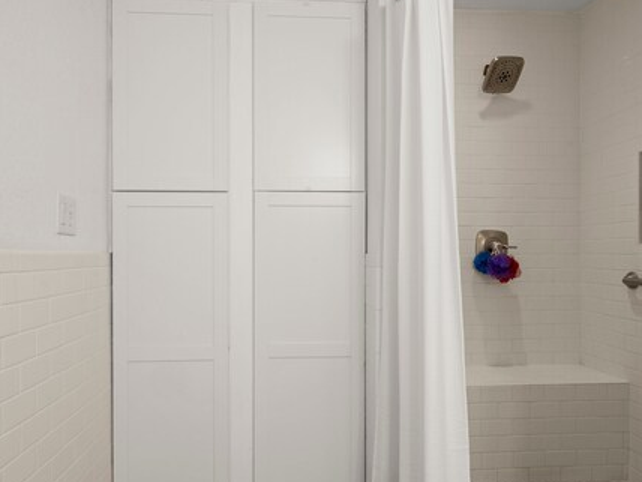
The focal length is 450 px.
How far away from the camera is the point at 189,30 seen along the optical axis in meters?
1.87

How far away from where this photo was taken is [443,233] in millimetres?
1405

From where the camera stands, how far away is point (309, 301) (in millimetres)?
1875

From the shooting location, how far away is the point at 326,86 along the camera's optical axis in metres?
1.92

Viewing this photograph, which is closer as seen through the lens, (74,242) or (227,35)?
(74,242)

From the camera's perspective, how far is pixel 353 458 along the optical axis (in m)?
1.86

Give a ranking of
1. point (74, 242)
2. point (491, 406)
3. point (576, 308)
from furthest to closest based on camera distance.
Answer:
1. point (576, 308)
2. point (491, 406)
3. point (74, 242)

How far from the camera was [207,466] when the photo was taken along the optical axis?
181cm

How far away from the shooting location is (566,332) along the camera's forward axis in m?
2.65

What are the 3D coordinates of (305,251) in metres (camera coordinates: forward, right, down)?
(1.88, -0.07, 0.05)

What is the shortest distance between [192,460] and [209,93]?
1498mm

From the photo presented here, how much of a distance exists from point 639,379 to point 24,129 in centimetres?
271

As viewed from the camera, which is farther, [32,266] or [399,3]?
[399,3]

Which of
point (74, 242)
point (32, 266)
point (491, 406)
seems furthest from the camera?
point (491, 406)

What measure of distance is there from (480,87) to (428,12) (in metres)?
1.37

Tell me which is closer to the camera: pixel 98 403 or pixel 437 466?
pixel 437 466

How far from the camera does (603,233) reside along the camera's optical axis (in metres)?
2.49

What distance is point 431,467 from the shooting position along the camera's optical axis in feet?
4.32

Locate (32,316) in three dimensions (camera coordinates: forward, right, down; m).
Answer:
(1.20, -0.79, 0.21)

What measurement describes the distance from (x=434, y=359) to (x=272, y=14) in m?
1.51

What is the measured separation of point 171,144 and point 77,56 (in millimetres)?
441

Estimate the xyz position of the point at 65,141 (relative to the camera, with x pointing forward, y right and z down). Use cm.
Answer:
(145, -83, -32)

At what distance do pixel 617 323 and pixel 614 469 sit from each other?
0.72 m
